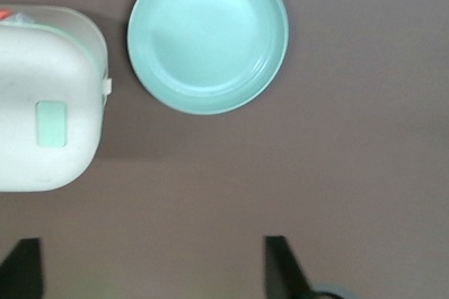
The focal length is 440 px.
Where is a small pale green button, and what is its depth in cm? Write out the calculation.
Pixel: (50, 112)
Endpoints: (50, 102), (50, 146)
Span in pixels = 146 - 102 = 44 px
True span: about 4.2 cm
Distance = focal length * true span / span in pixels = 440 * 4.2 / 44 = 42.0 cm
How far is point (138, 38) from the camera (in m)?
0.54
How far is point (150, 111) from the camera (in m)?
0.59
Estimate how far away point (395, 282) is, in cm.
72.0
